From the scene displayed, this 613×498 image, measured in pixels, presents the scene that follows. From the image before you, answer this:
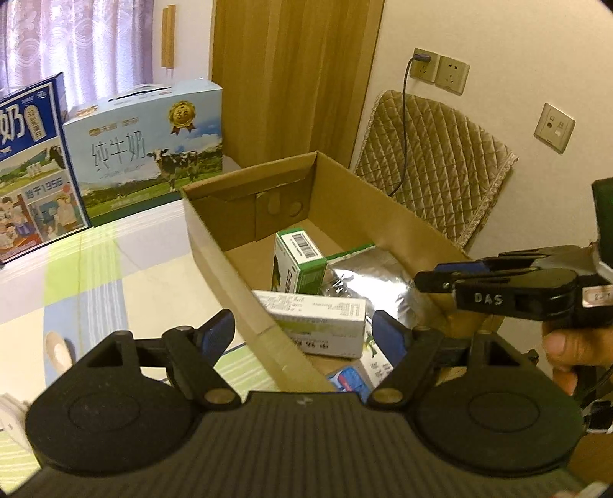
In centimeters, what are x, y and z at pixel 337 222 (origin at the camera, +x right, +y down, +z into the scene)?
(5.1, -3.5, 44.3)

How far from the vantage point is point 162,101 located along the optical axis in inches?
14.49

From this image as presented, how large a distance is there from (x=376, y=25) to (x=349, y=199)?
0.651m

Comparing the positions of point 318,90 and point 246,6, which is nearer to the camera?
point 246,6

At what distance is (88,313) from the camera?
0.300 meters

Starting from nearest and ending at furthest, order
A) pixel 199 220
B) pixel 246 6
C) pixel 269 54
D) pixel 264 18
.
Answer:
pixel 199 220
pixel 246 6
pixel 264 18
pixel 269 54

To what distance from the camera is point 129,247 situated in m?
0.399

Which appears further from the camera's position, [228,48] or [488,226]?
[488,226]

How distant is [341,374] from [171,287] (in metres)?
0.249

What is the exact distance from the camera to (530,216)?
0.539 metres

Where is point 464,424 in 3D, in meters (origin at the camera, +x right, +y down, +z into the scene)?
(0.034, 0.038, 0.045)

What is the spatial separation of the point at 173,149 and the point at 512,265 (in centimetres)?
49.8

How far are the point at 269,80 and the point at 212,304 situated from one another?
528 millimetres

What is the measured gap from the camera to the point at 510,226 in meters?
0.592

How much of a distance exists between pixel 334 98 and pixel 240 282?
71.1cm

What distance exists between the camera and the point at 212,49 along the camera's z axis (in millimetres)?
467

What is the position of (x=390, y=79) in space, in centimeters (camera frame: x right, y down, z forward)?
(25.5, -49.3, 72.3)

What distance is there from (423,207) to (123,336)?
74.9cm

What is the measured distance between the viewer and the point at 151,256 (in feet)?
1.290

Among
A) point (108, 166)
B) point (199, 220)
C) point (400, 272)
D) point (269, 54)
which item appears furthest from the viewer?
point (269, 54)

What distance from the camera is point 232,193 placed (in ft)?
1.179

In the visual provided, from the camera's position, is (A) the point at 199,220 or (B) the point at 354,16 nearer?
(A) the point at 199,220

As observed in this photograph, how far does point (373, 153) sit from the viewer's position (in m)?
0.793
